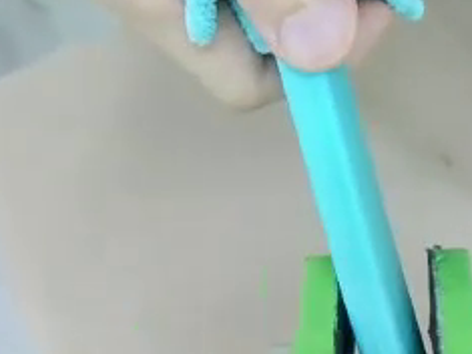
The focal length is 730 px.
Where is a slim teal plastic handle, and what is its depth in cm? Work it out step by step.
Location: (320, 101)
Edges: (346, 307), (406, 291)
Span in pixels = √((406 - 346)² + (307 - 291)²) = 62 px
True span ≈ 1.1 cm
Depth = focal length × true span / span in pixels = 730 × 1.1 / 62 = 13.0 cm
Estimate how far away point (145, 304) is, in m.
0.450
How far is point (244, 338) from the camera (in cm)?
43.5
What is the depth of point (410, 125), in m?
0.445
